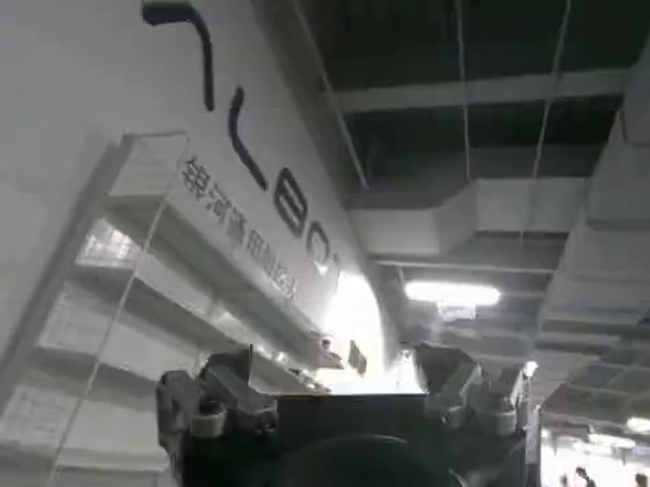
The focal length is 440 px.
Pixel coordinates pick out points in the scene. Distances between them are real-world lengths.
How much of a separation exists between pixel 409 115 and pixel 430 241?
4.996ft

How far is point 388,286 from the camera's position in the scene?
22.826ft

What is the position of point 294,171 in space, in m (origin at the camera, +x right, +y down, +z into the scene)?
(-0.248, -0.584, 3.581)

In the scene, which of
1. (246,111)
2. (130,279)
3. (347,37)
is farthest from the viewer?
(347,37)

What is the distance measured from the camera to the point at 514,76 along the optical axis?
10.939 ft

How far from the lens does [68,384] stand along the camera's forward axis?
1.483 meters

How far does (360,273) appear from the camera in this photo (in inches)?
220.40

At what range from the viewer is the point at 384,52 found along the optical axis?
3861 millimetres

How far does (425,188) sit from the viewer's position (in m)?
4.755

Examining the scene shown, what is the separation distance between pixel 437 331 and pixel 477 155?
431.7 cm

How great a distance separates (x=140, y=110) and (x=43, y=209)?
659 mm

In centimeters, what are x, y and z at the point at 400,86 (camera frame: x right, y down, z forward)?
(62.5, -129.7, 366.2)

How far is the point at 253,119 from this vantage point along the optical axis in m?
2.904

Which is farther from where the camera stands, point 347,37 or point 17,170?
point 347,37

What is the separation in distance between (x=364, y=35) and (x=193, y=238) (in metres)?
2.965

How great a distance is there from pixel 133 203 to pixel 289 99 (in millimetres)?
2007

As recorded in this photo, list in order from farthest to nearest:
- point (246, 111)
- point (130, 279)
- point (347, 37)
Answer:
point (347, 37) → point (246, 111) → point (130, 279)

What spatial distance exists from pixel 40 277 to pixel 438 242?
4.365 m

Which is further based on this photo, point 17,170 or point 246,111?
point 246,111

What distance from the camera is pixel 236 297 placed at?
2636mm

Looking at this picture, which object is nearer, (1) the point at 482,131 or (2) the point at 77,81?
(2) the point at 77,81

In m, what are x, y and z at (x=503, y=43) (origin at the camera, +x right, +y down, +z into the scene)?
(1.409, -1.578, 3.483)

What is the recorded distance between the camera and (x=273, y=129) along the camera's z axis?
3180 mm
